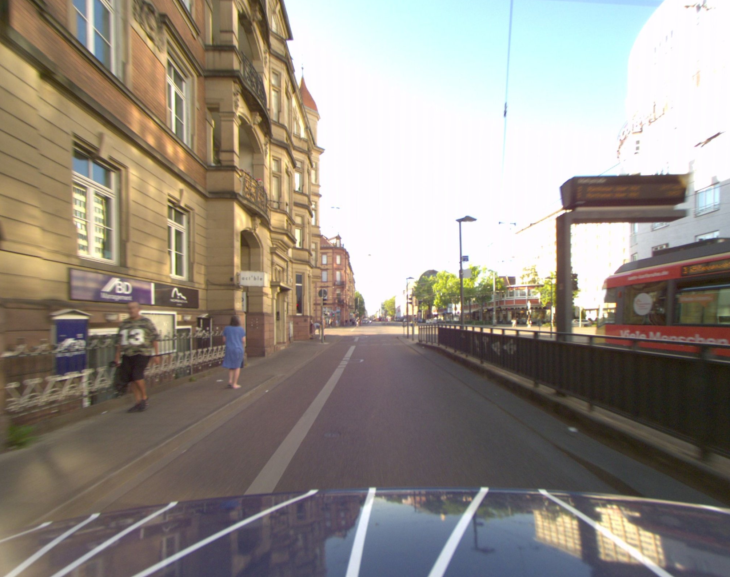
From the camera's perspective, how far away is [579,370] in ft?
13.8

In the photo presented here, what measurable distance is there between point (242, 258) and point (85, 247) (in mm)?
7363

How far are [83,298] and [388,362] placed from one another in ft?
29.0

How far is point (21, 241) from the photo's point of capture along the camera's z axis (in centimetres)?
518

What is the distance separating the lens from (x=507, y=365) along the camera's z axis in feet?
21.3

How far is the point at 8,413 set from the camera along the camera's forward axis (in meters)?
3.93

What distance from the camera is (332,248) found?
232 feet

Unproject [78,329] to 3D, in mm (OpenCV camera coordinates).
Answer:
(-5045, 734, 5938)

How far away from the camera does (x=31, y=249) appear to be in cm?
534

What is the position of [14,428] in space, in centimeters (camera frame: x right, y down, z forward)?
(-484, 193, 452)

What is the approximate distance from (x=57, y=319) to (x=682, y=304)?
13658 millimetres

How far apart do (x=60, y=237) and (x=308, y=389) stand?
551 centimetres

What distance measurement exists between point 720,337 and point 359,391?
27.7 ft

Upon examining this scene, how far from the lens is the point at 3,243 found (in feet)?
15.9

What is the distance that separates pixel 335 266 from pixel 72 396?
6527cm

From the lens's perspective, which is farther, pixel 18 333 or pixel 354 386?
pixel 354 386

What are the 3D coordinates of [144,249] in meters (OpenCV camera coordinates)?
(-5.20, -0.89, 8.11)

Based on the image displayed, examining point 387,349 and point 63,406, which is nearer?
point 63,406

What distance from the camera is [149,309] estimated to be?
8038 mm

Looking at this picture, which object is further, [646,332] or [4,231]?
[646,332]

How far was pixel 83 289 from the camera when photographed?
6.24 meters

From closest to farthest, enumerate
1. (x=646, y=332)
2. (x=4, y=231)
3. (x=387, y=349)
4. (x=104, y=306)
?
(x=4, y=231)
(x=104, y=306)
(x=646, y=332)
(x=387, y=349)

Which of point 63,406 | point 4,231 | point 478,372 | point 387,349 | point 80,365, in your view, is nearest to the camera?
point 63,406
